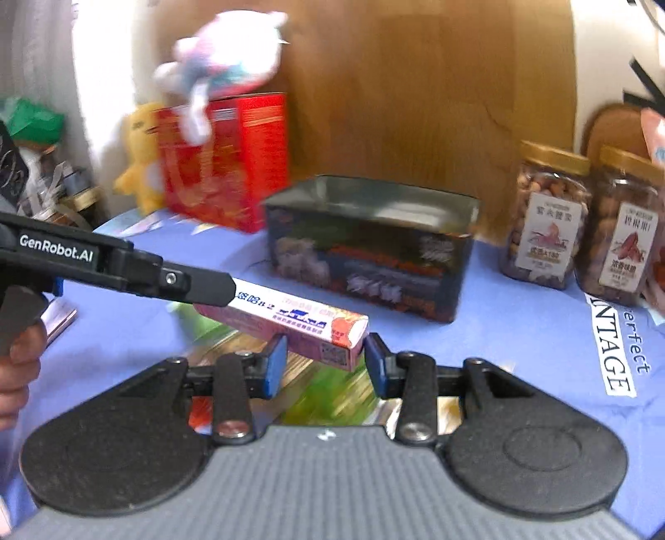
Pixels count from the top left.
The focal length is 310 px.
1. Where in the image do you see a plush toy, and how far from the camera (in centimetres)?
224,70, 31 cm
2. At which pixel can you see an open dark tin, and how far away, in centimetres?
366,266, 27 cm
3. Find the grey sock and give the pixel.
can't see any grey sock
